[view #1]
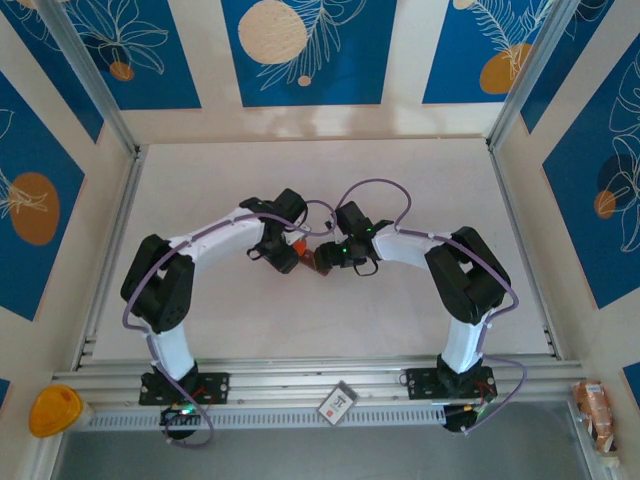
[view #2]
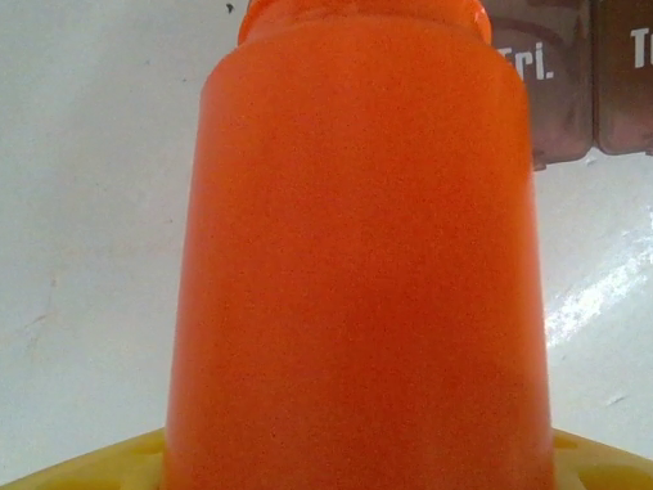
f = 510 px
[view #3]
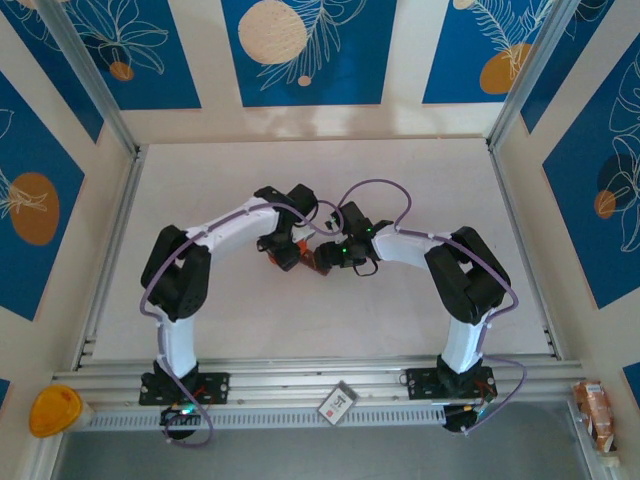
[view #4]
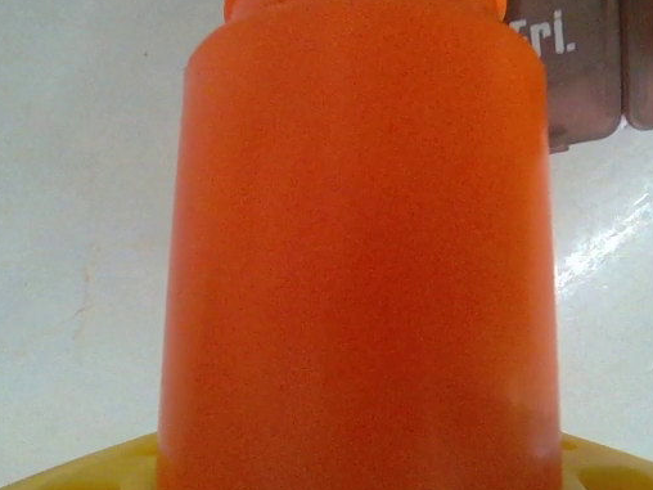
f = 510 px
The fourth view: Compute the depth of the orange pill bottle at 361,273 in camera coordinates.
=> 5.7 cm
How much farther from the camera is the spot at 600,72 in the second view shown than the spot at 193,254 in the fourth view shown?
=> 3.0 cm
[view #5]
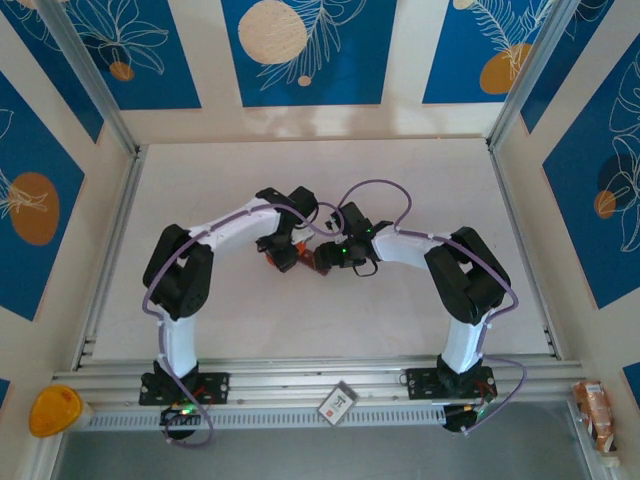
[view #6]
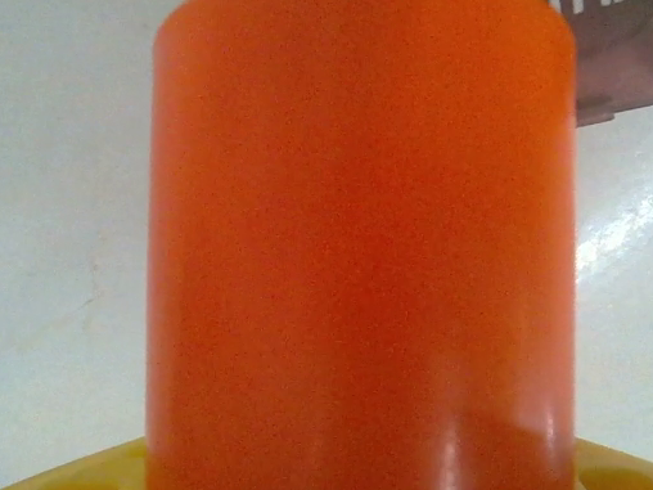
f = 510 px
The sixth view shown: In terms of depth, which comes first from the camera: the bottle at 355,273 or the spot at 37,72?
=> the bottle at 355,273
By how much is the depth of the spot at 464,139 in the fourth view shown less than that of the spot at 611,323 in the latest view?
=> 6.1 cm
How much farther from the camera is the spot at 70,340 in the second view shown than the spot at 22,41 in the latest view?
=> 3.4 cm
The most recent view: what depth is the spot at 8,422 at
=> 19.9 cm
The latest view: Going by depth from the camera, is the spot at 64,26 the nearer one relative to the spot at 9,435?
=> yes
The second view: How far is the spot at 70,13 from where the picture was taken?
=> 13.1 cm
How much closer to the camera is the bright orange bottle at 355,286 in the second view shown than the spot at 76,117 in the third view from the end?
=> 7.5 cm
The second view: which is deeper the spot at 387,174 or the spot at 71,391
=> the spot at 71,391
